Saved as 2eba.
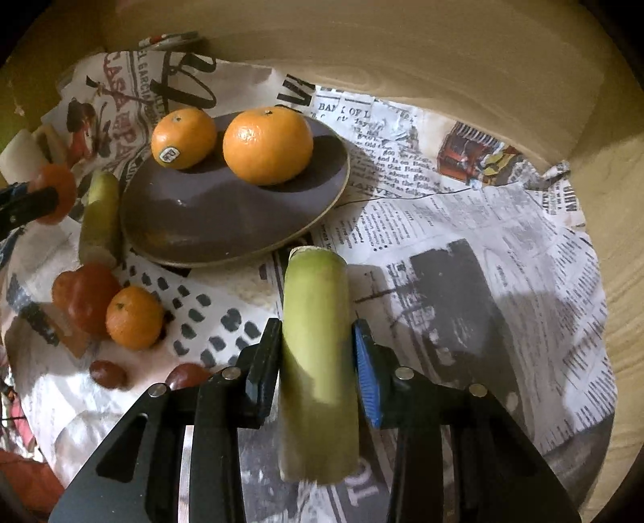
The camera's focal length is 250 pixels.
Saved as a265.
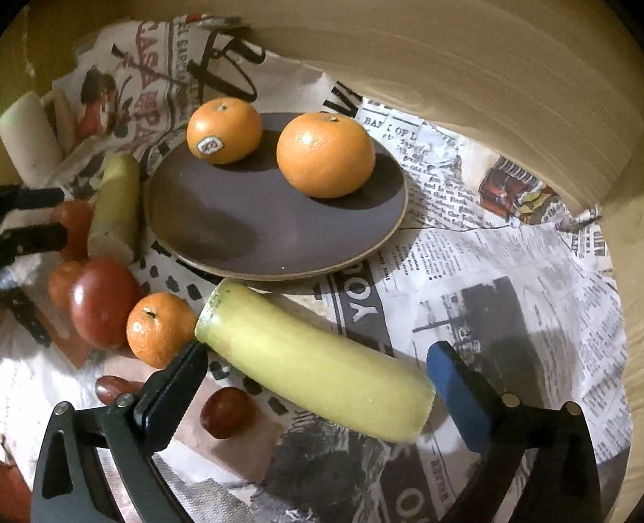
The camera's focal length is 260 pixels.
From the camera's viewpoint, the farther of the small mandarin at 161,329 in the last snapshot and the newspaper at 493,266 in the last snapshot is the newspaper.
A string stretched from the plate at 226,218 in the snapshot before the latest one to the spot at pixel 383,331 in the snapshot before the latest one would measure 0.13 metres.
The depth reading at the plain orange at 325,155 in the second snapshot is 0.15 metres.
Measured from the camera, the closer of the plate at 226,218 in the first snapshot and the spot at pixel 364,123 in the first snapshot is the plate at 226,218 in the first snapshot.
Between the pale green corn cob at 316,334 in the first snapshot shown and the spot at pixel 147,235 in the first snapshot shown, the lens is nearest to the pale green corn cob at 316,334 in the first snapshot shown.
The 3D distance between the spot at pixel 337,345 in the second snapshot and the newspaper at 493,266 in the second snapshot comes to 0.15 metres.
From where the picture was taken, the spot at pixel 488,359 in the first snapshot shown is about 0.12 metres away.
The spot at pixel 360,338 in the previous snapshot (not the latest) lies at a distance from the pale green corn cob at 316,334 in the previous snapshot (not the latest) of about 0.02 metres.
